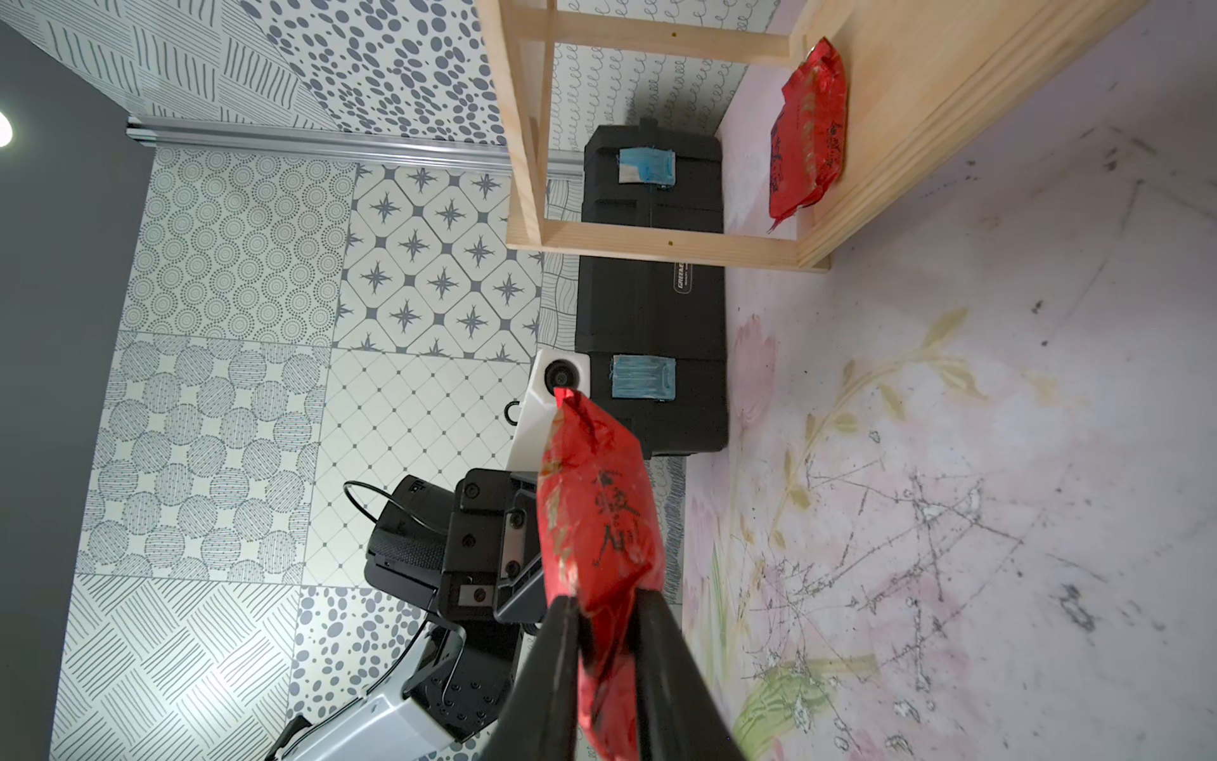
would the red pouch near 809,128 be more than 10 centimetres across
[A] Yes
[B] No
[B]
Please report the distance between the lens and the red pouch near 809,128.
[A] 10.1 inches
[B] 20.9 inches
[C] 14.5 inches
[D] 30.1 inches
[A]
